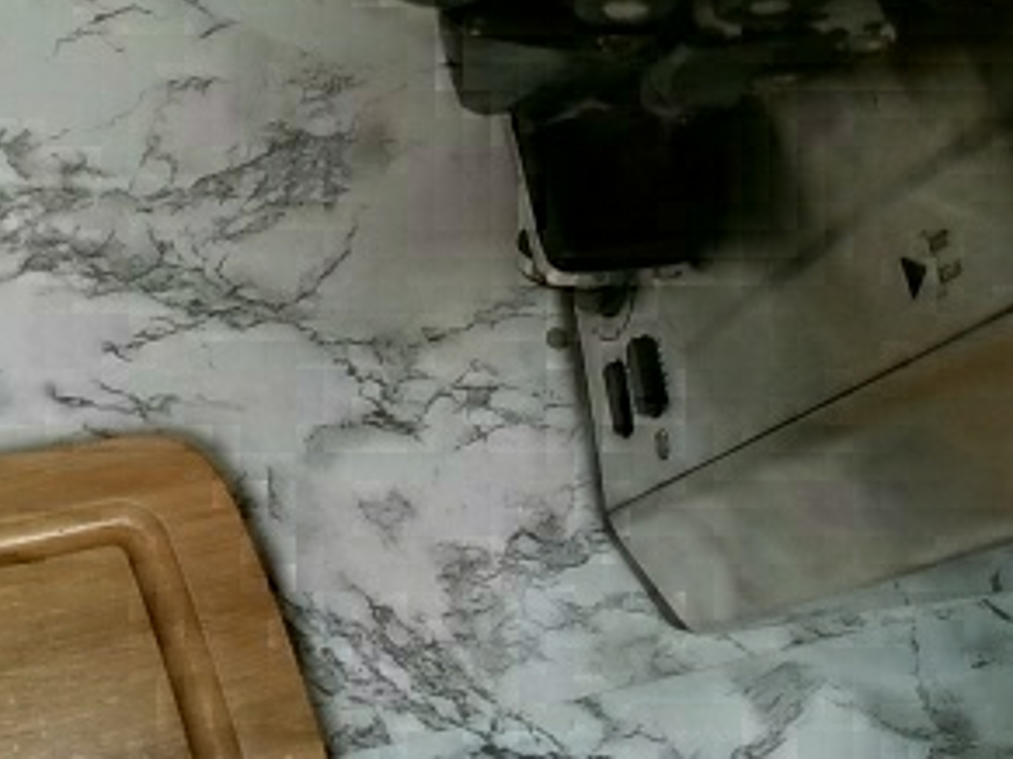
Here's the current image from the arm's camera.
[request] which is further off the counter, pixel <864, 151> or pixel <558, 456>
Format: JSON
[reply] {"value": "pixel <864, 151>"}
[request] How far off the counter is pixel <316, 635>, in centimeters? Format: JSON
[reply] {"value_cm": 0.0}
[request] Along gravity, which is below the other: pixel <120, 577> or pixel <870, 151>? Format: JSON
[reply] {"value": "pixel <120, 577>"}
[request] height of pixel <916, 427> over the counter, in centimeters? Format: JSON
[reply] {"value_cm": 12.8}
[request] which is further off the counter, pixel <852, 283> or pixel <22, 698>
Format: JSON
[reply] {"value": "pixel <852, 283>"}
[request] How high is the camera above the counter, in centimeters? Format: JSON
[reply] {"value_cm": 25.8}
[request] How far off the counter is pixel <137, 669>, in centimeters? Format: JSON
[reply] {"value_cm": 1.9}
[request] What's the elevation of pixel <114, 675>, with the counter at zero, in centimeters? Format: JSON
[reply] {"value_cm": 1.9}
